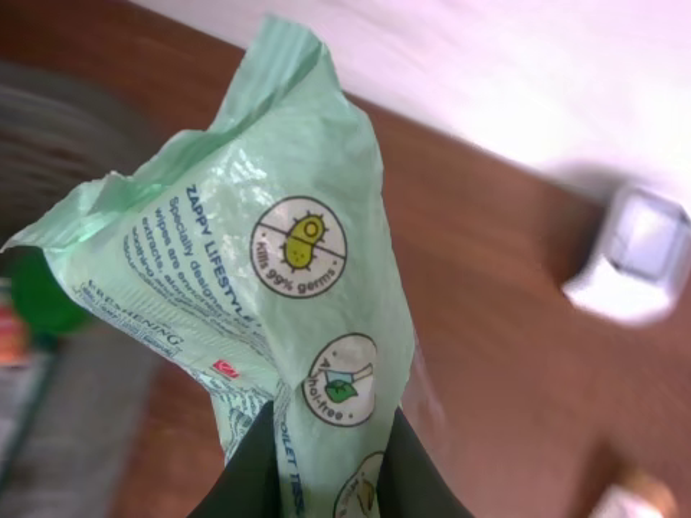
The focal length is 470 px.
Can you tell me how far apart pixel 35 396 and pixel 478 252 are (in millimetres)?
469

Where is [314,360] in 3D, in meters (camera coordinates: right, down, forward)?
(-0.005, 0.015, 0.069)

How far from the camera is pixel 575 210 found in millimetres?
584

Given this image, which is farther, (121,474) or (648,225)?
(648,225)

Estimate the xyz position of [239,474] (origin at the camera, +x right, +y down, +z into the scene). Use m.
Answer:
(-0.015, 0.030, 0.066)

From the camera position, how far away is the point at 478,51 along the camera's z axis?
44.9 cm

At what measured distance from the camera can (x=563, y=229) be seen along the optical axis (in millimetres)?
574

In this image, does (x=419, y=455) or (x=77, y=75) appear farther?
(x=77, y=75)

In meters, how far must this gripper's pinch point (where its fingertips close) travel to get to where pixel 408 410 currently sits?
0.411

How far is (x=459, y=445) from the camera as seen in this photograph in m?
0.481

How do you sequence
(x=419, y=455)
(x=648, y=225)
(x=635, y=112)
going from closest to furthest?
(x=419, y=455) < (x=635, y=112) < (x=648, y=225)

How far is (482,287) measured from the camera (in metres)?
0.534

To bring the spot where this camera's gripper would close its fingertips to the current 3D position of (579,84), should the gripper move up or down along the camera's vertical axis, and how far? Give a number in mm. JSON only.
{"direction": "up", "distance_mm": 199}

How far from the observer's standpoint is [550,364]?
1.716 feet

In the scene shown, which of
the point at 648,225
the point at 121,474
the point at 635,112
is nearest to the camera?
the point at 121,474

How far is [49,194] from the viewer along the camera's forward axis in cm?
47.7

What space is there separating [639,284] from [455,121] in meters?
0.267

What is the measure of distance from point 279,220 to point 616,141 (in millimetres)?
524

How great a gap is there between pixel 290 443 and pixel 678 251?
56.2 cm

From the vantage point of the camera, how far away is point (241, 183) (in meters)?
0.074

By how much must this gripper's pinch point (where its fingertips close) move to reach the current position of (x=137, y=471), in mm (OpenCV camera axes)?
(-189, 162, 328)

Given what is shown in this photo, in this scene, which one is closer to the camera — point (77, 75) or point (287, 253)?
point (287, 253)

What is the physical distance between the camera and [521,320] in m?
0.531

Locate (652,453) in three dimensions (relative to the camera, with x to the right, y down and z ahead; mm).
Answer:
(337, 214, 515)

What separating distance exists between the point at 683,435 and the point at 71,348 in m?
0.658

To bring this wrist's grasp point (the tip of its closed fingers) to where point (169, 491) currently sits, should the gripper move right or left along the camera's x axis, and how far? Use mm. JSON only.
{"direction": "left", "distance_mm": 159}

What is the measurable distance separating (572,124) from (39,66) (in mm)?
587
